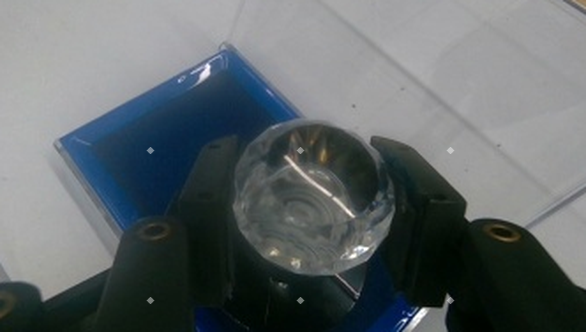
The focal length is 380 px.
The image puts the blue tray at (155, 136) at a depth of 0.150 m.
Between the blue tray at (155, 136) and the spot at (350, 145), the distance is 0.089 m.
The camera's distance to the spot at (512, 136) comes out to 0.196 m.
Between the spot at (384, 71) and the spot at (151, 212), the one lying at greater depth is the spot at (384, 71).
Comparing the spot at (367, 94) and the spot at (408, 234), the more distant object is the spot at (367, 94).
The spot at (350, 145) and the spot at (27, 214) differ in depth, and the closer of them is the spot at (350, 145).
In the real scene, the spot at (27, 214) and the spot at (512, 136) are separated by 0.221 m, point to point.
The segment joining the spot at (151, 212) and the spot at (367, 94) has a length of 0.119 m.
